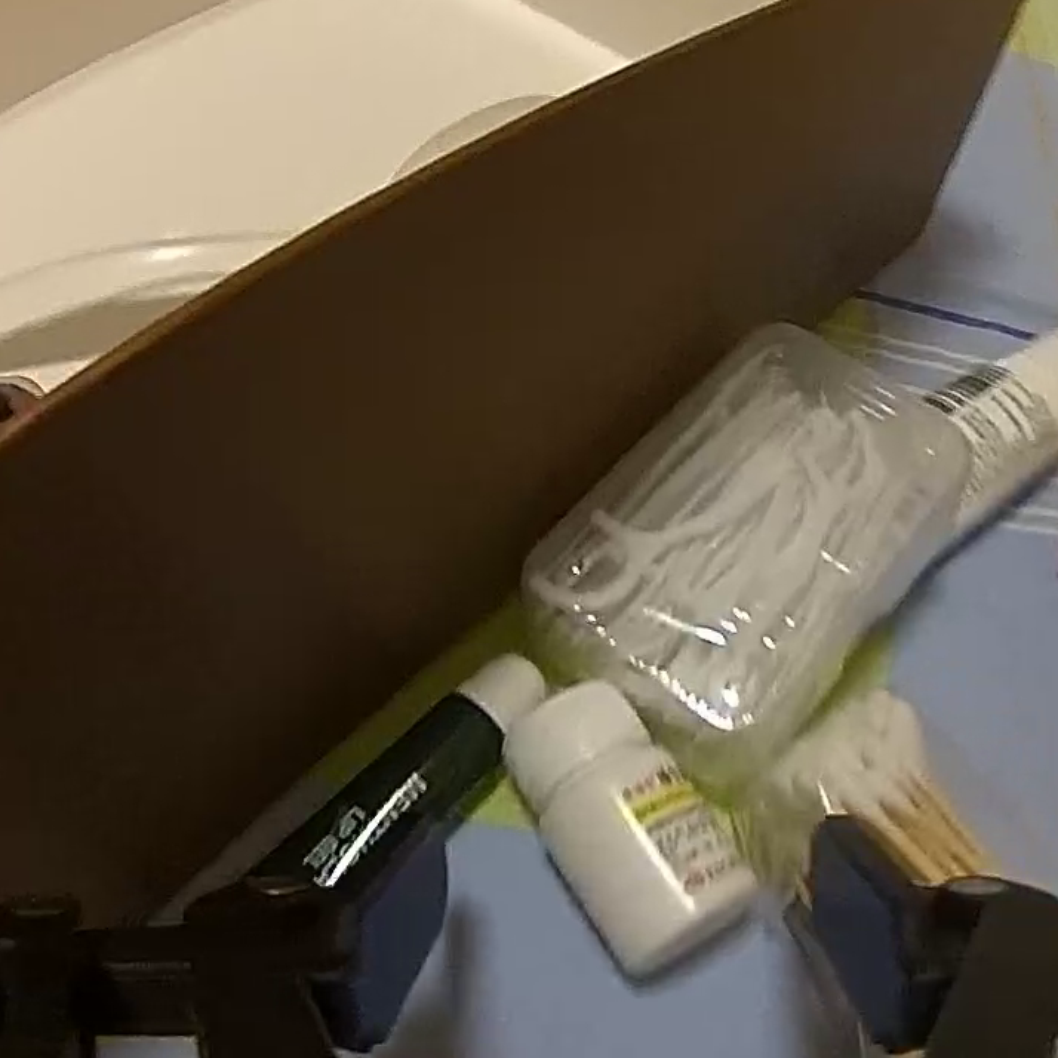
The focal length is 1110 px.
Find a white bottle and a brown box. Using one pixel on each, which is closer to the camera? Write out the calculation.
White bottle: at (634, 842), depth ≈ 18.1 cm
Brown box: at (301, 457), depth ≈ 13.5 cm
Depths: 13.5 < 18.1
Closer: brown box
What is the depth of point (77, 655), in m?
0.119
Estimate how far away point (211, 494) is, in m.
0.124
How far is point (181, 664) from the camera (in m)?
0.140
